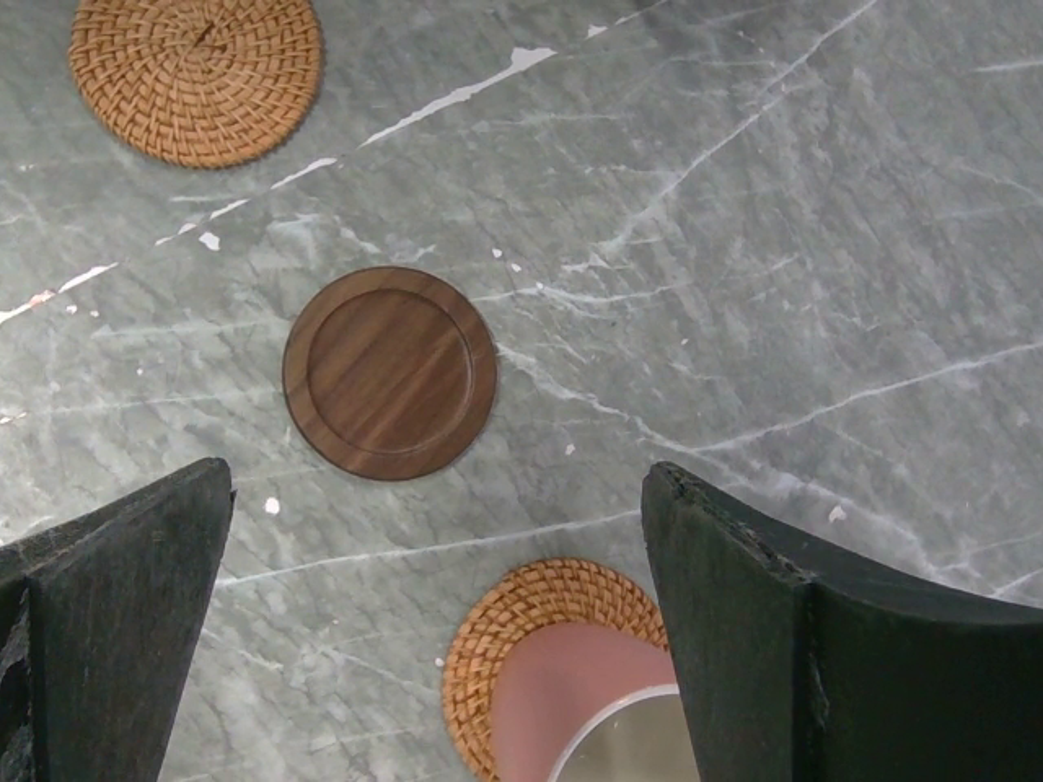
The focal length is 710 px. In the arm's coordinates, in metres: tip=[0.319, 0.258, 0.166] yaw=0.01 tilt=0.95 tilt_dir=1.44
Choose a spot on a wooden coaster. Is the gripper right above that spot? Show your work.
Wooden coaster: at (390, 362)
Spot straight below the gripper: (385, 457)
Error right in the image ≈ 0.002 m
Error up in the image ≈ 0.040 m
Image right, in the arm's axes = (cos(yaw), sin(yaw)) = (cos(0.01), sin(0.01)) = (1.000, 0.010)
Image up, in the arm's axes = (-sin(yaw), cos(yaw)) = (-0.010, 1.000)
Move = error right * image right + error up * image up = 0.002 * (1.000, 0.010) + 0.040 * (-0.010, 1.000) = (0.002, 0.040) m
Target = tip + move = (0.319, 0.258) + (0.002, 0.040) = (0.321, 0.298) m
Distance to move = sqrt(0.002^2 + 0.040^2) = 0.040 m
Lined up (within 0.02 m)? 0.040 >= 0.02, so no
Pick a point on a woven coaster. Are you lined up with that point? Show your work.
Woven coaster: at (198, 69)
Spot straight below the gripper: (385, 457)
Error right in the image ≈ -0.077 m
Error up in the image ≈ 0.159 m
Image right, in the arm's axes = (cos(yaw), sin(yaw)) = (cos(0.01), sin(0.01)) = (1.000, 0.010)
Image up, in the arm's axes = (-sin(yaw), cos(yaw)) = (-0.010, 1.000)
Move = error right * image right + error up * image up = -0.077 * (1.000, 0.010) + 0.159 * (-0.010, 1.000) = (-0.079, 0.158) m
Target = tip + move = (0.319, 0.258) + (-0.079, 0.158) = (0.240, 0.416) m
Distance to move = sqrt((-0.079)^2 + 0.158^2) = 0.177 m
Lined up (within 0.02 m)? 0.177 >= 0.02, so no
